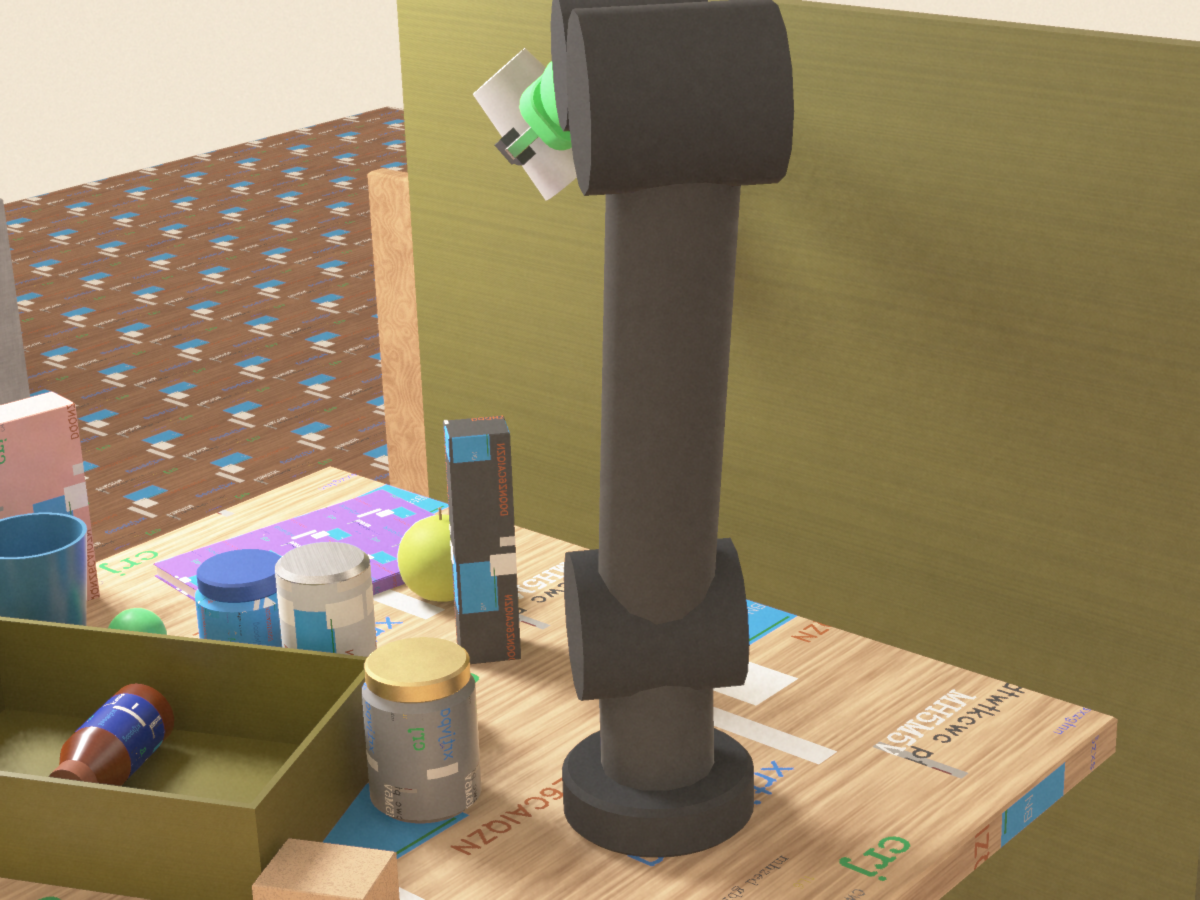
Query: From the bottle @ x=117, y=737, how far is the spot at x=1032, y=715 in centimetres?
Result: 63 cm
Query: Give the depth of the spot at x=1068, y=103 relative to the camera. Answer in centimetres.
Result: 151 cm
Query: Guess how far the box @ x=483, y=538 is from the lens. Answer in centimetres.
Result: 155 cm
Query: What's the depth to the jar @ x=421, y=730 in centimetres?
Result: 134 cm
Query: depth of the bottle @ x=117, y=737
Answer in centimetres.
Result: 140 cm
